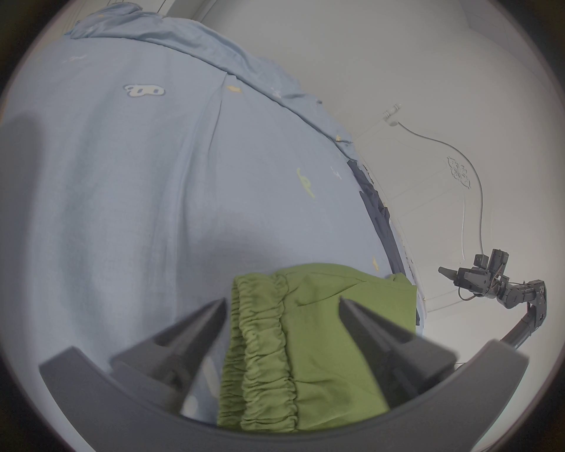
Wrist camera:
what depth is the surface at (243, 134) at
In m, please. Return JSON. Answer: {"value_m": 0.173}
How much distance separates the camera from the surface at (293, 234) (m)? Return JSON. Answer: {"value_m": 0.150}
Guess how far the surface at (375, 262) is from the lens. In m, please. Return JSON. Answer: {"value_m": 0.297}
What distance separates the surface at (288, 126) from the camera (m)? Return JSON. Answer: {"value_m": 0.305}
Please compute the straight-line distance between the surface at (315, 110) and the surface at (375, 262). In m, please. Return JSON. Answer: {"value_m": 0.537}
